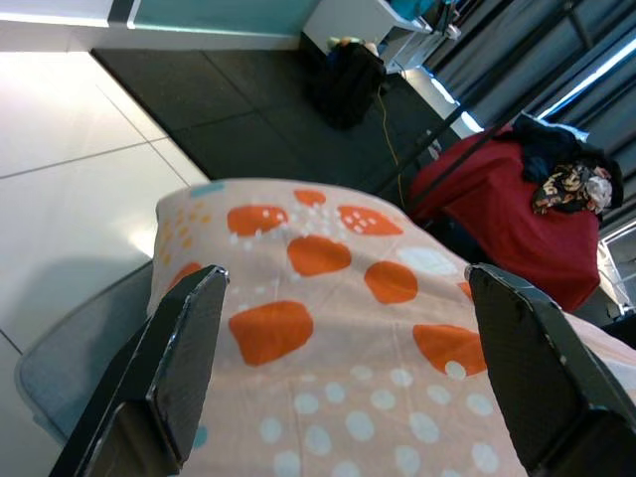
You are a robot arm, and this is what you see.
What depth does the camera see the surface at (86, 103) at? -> 112.0 cm
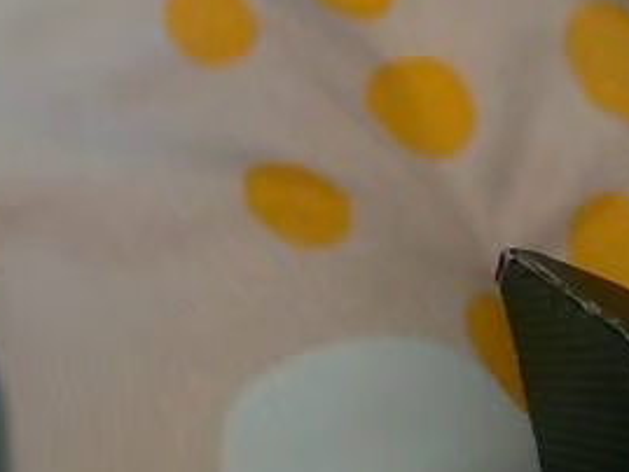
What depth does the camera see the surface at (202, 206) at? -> 11.0 cm
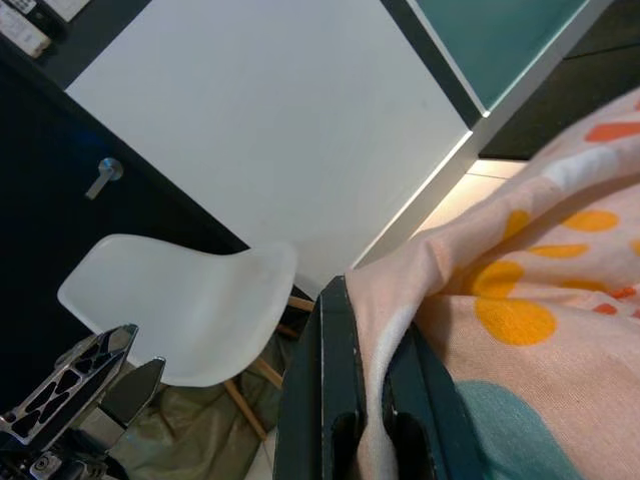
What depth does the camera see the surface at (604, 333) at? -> 8.2 cm
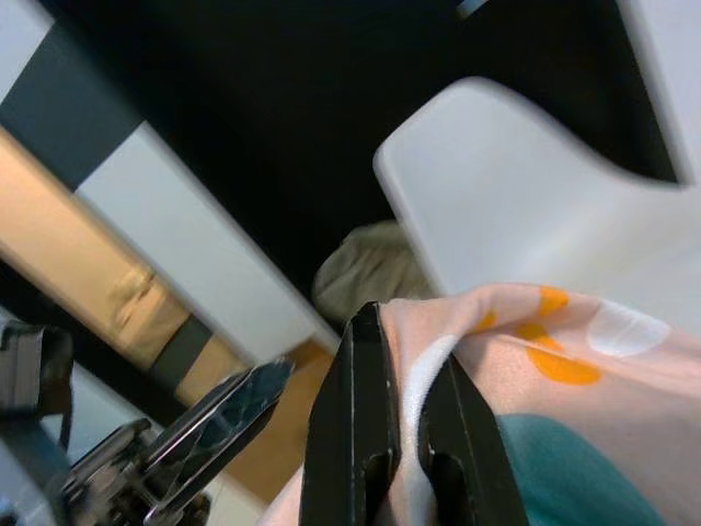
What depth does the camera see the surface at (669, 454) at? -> 8.3 cm
